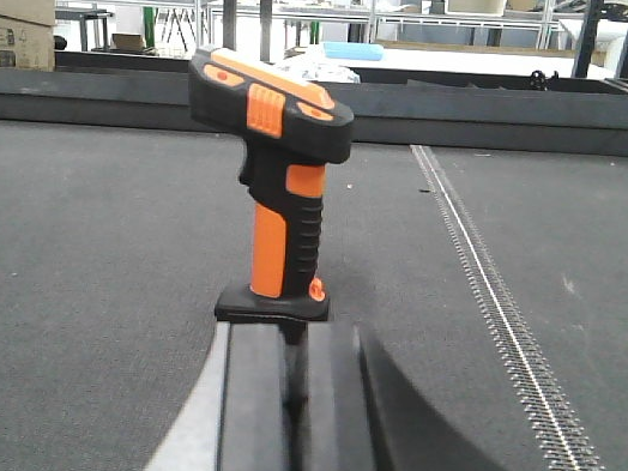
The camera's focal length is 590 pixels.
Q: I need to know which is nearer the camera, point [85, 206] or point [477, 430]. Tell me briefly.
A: Looks like point [477, 430].
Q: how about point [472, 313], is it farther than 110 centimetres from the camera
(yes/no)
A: no
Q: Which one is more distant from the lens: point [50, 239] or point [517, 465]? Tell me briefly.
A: point [50, 239]
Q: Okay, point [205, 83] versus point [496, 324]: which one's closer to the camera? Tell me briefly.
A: That would be point [205, 83].
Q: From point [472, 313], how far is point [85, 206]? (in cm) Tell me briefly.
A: The distance is about 39.8 centimetres.
